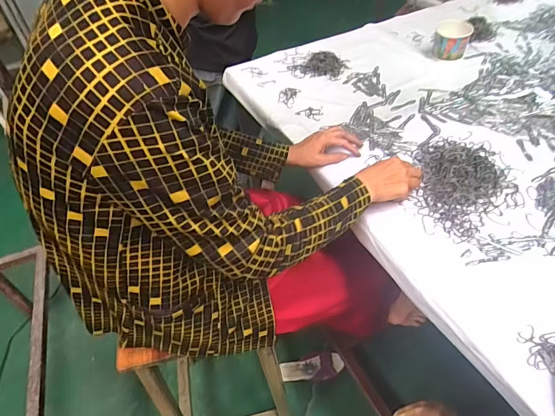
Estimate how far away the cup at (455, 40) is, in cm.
101.4
